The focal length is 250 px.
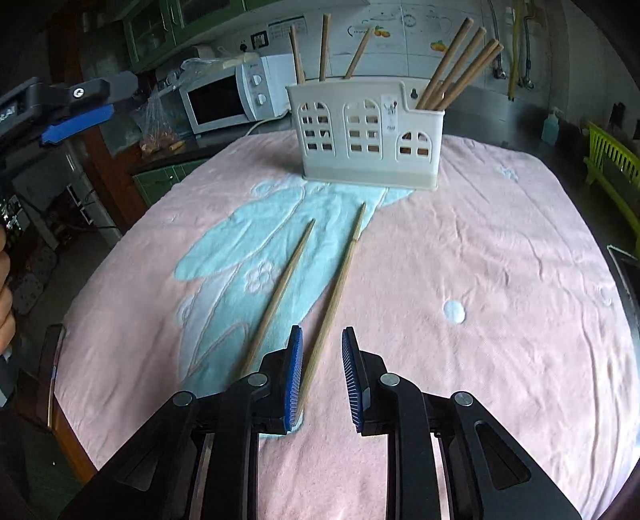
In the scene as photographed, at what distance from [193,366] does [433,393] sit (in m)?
0.19

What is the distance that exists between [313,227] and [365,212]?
0.06 meters

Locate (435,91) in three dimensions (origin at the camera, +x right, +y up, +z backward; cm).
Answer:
(12.5, 19.4, -18.9)

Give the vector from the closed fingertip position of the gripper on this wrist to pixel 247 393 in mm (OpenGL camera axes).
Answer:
(-24, -2, 60)

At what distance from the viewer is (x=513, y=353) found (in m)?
0.14

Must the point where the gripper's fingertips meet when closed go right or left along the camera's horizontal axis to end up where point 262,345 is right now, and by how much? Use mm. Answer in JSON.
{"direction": "left", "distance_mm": 46}

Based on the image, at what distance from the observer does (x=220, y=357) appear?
18.1cm

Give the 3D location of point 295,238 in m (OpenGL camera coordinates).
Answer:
(-0.026, 0.036, -0.260)

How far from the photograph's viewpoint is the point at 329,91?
0.23 m

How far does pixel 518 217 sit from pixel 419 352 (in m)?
0.24

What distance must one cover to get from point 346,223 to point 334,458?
22.3 cm

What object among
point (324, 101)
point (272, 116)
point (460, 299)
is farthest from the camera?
point (272, 116)

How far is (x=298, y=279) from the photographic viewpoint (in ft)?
0.73

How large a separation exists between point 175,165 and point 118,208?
502 mm

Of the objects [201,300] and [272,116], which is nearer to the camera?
[201,300]

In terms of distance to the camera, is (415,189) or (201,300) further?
(415,189)

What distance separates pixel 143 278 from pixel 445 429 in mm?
333

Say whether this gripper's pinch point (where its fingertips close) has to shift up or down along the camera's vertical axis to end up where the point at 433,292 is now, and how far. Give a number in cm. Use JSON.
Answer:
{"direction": "up", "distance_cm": 1.9}

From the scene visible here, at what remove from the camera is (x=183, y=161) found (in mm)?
769

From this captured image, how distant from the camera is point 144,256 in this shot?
0.947 ft

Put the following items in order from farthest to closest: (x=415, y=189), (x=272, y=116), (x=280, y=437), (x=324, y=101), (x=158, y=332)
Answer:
(x=272, y=116)
(x=415, y=189)
(x=324, y=101)
(x=158, y=332)
(x=280, y=437)

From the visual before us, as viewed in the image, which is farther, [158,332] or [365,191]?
[365,191]

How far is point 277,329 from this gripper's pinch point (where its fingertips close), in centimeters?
7.2

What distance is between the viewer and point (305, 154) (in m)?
0.32

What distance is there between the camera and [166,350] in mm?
188

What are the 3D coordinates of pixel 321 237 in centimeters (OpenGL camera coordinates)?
(0.2, 3.5, -25.3)

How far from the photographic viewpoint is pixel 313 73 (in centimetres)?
82.9
